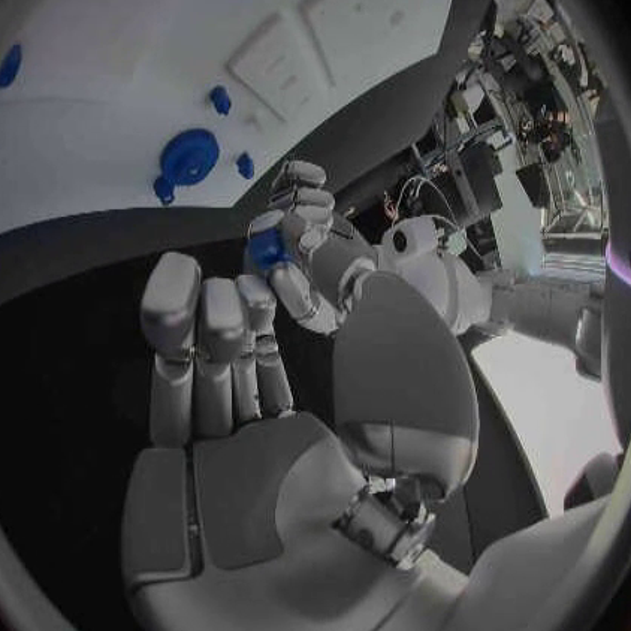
Q1. Compared to the spot at x=174, y=223, how much farther from the lens is the spot at x=334, y=138? Use a full sentence.
A1. The spot at x=334, y=138 is more remote from the camera than the spot at x=174, y=223 by 55 mm.

Q2. Is the camera closer to the spot at x=407, y=103 than to the spot at x=377, y=99?
A2. no

Q3. how far away is the spot at x=174, y=223 from the spot at x=280, y=160
Use a full sentence.
A3. distance from the spot at x=280, y=160 to the spot at x=174, y=223 is roughly 192 mm

Q4. I'm trying to tell which is farther from the camera, the spot at x=340, y=106 or the spot at x=280, y=160. Use a full sentence.
A4. Depth comparison of the spot at x=340, y=106 and the spot at x=280, y=160: the farther is the spot at x=280, y=160.

Q5. Say the depth of the spot at x=144, y=242. Use a full sentence.
A5. The spot at x=144, y=242 has a depth from the camera of 237 mm.

Q6. I need the actual distance from the spot at x=334, y=138 to the spot at x=144, y=242, not the on-screen one. Use a full sentence.
A6. Taking depth into account, the spot at x=334, y=138 and the spot at x=144, y=242 are 361 mm apart.

